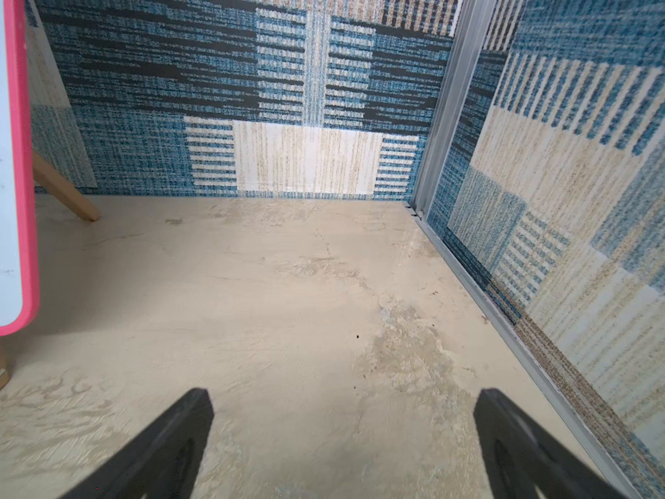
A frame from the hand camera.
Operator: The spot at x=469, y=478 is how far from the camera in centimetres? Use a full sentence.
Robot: The spot at x=469, y=478 appears at a camera distance of 19.7 cm.
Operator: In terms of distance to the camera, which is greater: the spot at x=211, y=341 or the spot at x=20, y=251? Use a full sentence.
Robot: Depth comparison of the spot at x=211, y=341 and the spot at x=20, y=251: the farther is the spot at x=211, y=341.
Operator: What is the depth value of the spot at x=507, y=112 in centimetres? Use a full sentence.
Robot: The spot at x=507, y=112 sits 36.8 cm from the camera.
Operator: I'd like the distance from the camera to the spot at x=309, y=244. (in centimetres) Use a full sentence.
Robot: The distance between the lens and the spot at x=309, y=244 is 39.4 cm.
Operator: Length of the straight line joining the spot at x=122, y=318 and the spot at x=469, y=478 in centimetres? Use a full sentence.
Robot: The estimated distance from the spot at x=469, y=478 to the spot at x=122, y=318 is 31.7 cm.
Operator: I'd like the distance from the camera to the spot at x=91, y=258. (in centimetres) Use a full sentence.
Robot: The spot at x=91, y=258 lies at roughly 32.8 cm from the camera.
